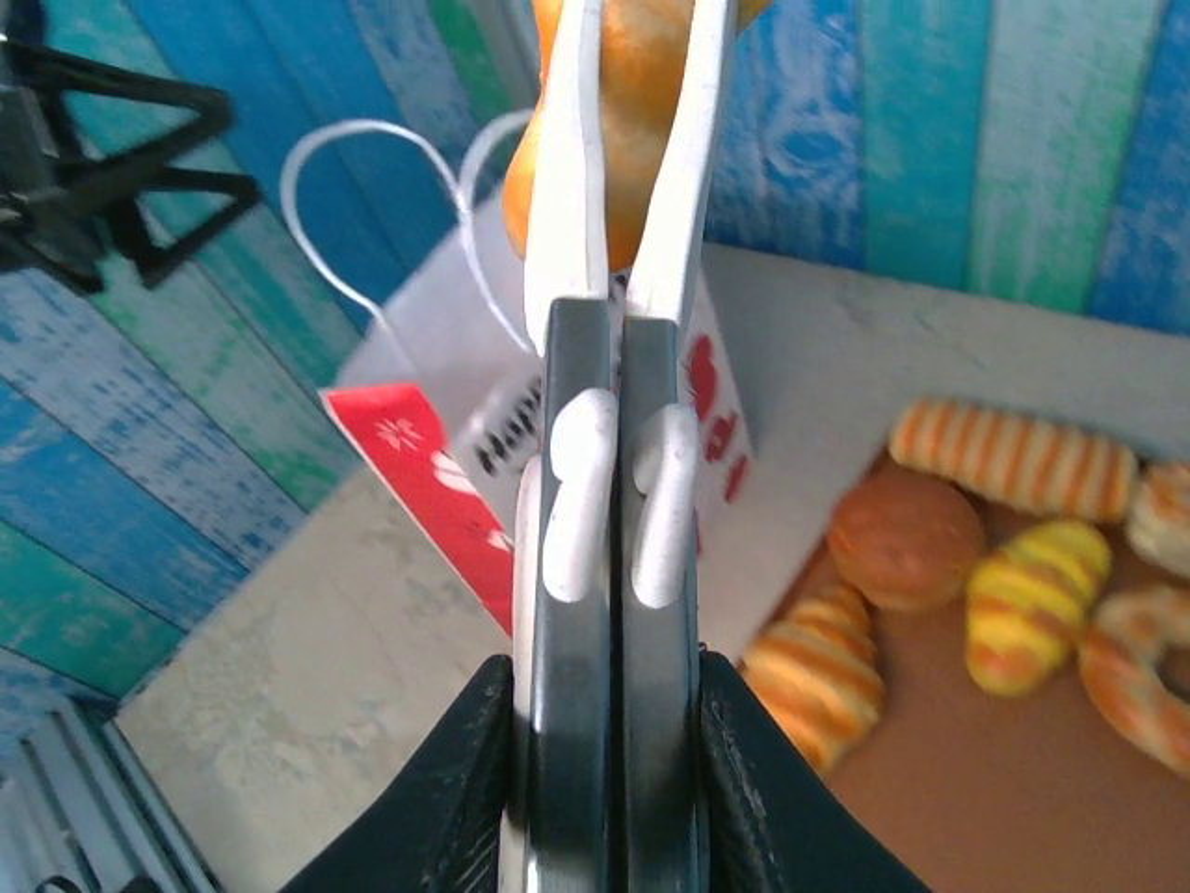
(1) Viewed in portrait after an anticlockwise quarter-turn, does the round bun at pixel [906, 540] lie toward the top or bottom?
Solution: Top
(2) Suppose someone pokes the round bun so it slides right in the picture; does it go away from the centre or toward the centre of the frame?
Solution: Away from the centre
(3) If the left and right halves of the photo were swapped, would the croissant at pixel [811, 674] end up in the left half?
Solution: Yes
